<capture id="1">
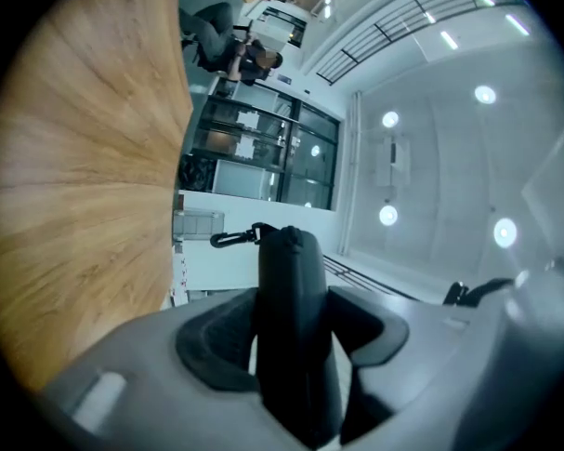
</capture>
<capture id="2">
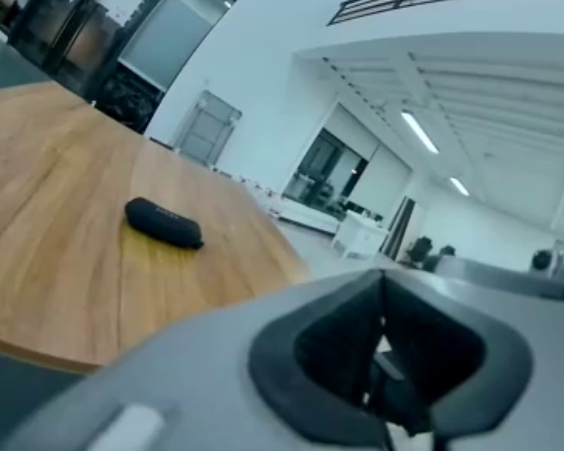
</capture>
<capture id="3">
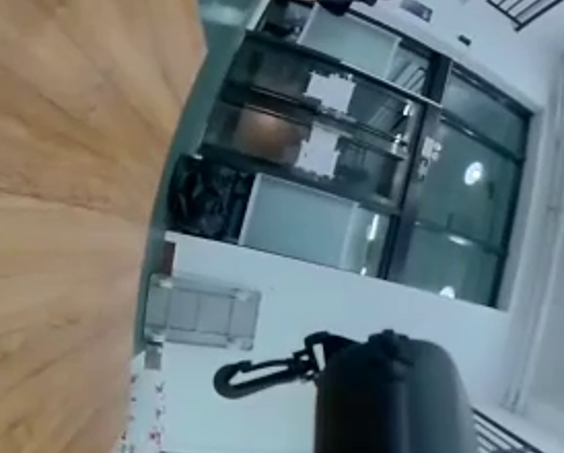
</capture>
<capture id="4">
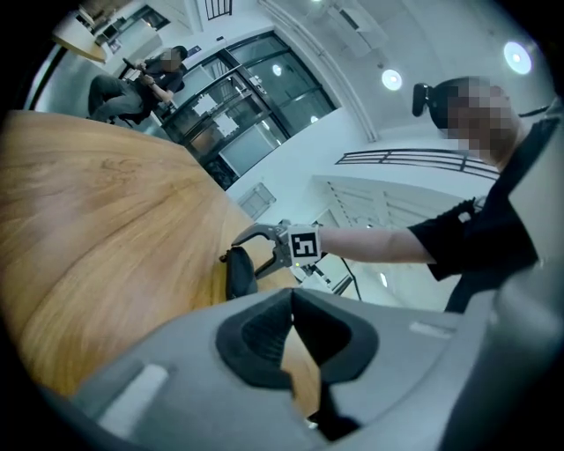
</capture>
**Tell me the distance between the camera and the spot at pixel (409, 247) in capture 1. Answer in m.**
Close to 2.77 meters.

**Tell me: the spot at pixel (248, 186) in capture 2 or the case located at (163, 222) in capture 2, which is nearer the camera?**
That would be the case located at (163, 222) in capture 2.

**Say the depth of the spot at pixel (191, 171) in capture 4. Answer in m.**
That's 0.51 meters.

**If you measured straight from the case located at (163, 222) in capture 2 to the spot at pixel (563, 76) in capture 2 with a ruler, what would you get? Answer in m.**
Straight line: 2.30 meters.

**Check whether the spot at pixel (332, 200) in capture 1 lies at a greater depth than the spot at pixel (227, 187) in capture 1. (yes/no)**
Yes.

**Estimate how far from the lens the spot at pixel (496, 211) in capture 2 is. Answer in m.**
Maybe 3.76 meters.

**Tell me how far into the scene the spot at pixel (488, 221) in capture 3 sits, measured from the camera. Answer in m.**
The depth is 3.82 meters.

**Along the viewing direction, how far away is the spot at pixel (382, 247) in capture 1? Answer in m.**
3.43 meters, roughly.

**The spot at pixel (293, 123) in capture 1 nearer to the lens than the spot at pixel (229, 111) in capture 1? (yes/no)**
No.

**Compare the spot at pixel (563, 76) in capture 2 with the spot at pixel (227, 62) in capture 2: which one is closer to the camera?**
That would be the spot at pixel (563, 76) in capture 2.

